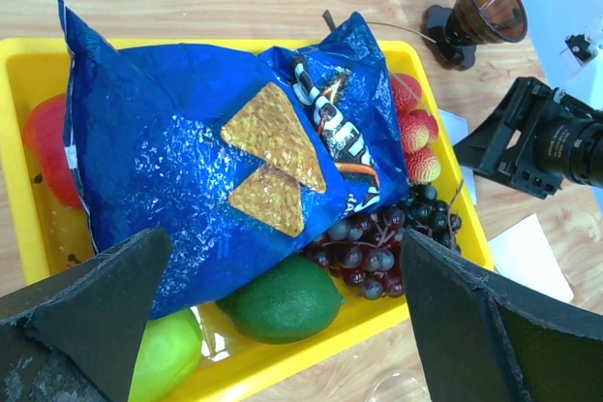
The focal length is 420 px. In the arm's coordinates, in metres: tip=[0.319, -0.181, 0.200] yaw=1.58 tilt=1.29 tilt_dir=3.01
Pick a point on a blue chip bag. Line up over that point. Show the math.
Blue chip bag: at (186, 148)
Spot straight below the gripper: (203, 276)
Gap right in the image ≈ -0.022 m
Gap up in the image ≈ 0.059 m
Image right, in the arm's axes = (cos(yaw), sin(yaw)) = (cos(1.58), sin(1.58)) = (-0.009, 1.000)
Image up, in the arm's axes = (-sin(yaw), cos(yaw)) = (-1.000, -0.009)
Move = gap right × image right + gap up × image up = -0.022 × (-0.009, 1.000) + 0.059 × (-1.000, -0.009) = (-0.059, -0.023) m
New position = tip + move = (0.319, -0.181) + (-0.059, -0.023) = (0.260, -0.204) m
Length of the move = √((-0.059)² + (-0.023)²) = 0.063 m
Lined up already (within 0.02 m)? 0.063 ≥ 0.02, so no
